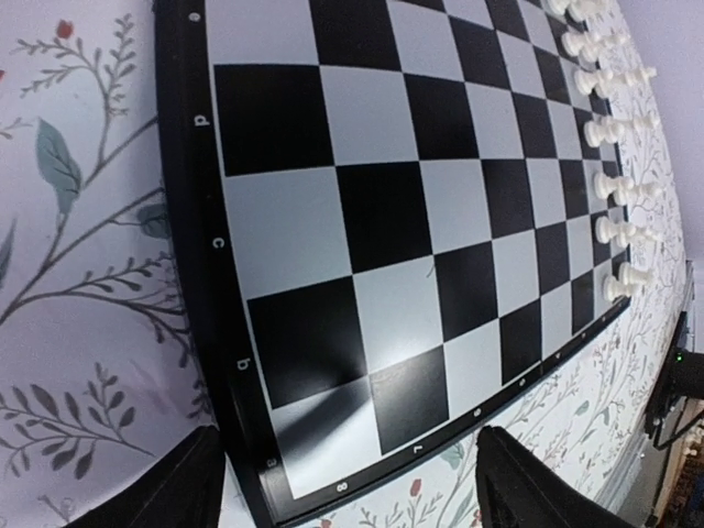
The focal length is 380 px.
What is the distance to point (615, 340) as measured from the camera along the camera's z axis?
9.83 inches

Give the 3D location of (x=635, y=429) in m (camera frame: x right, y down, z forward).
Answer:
(0.328, 0.195, 0.312)

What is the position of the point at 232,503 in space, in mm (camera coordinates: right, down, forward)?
(-39, 83, 104)

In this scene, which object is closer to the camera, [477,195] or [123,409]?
[123,409]

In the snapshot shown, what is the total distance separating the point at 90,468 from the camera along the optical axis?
0.082m

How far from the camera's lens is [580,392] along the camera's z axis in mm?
218

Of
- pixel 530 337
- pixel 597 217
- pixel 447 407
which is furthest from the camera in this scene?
pixel 597 217

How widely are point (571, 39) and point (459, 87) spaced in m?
0.136

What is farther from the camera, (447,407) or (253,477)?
(447,407)

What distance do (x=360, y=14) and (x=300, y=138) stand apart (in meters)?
0.054

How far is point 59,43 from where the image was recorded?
0.076m

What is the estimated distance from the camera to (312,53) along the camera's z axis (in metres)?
0.101

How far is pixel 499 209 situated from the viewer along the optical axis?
0.459 ft

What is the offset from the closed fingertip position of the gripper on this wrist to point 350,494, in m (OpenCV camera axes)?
(0.000, 0.027, 0.015)

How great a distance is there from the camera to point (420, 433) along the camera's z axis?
12.2 centimetres

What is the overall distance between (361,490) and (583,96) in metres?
0.241

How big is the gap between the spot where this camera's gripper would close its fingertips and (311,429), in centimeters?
1.4

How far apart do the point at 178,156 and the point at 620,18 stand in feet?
1.710

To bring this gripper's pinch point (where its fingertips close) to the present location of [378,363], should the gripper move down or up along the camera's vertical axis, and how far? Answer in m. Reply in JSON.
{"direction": "up", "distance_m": 0.019}

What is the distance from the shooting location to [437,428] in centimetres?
12.6

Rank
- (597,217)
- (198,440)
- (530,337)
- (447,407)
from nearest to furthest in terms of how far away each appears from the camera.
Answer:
1. (198,440)
2. (447,407)
3. (530,337)
4. (597,217)

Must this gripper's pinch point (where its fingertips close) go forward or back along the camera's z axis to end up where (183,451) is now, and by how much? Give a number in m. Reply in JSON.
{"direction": "back", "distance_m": 0.017}

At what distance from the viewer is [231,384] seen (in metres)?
0.091

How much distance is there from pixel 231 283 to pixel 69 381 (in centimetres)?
5.7

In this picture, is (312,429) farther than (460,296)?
No

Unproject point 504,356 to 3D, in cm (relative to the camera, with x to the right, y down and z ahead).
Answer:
(6.4, 4.1, 14.3)

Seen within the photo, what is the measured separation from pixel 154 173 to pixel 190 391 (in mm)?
64
